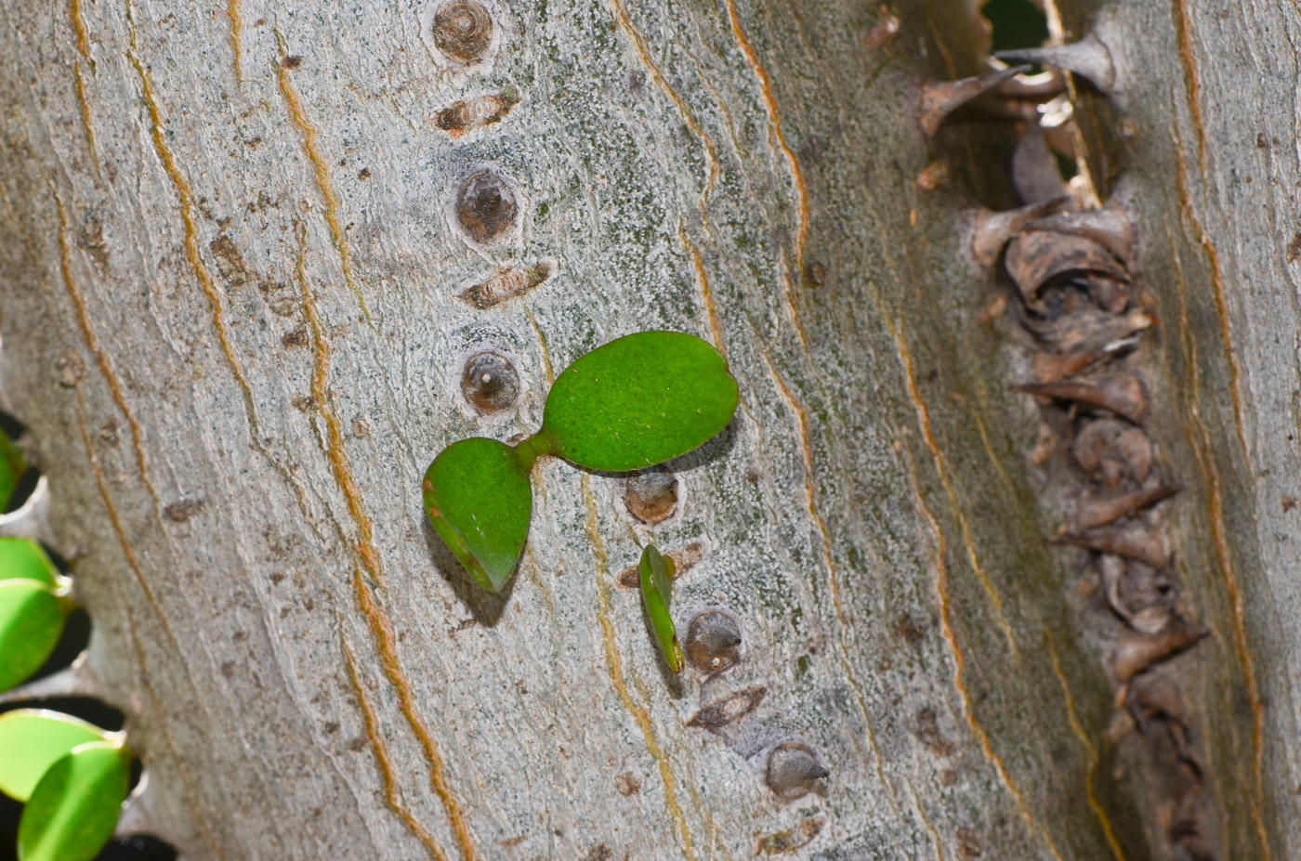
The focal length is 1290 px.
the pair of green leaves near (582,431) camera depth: 15.6 centimetres.
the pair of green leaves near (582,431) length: 4.0 centimetres.
